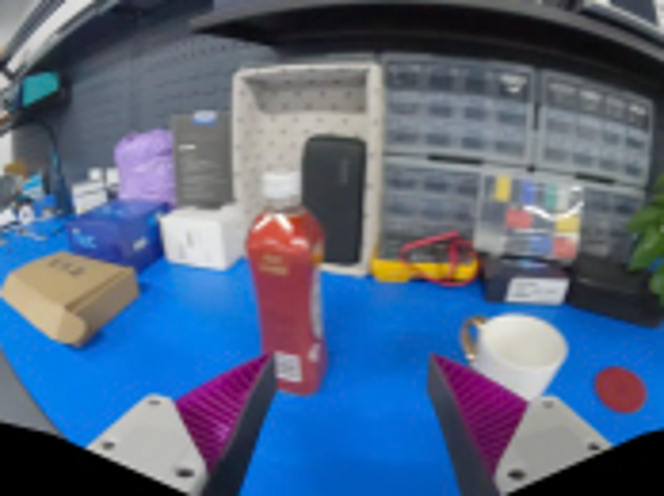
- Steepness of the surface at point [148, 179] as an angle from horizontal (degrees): 83
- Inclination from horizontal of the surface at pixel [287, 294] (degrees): 87
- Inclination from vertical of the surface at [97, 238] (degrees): 3
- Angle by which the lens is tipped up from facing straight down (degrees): 67
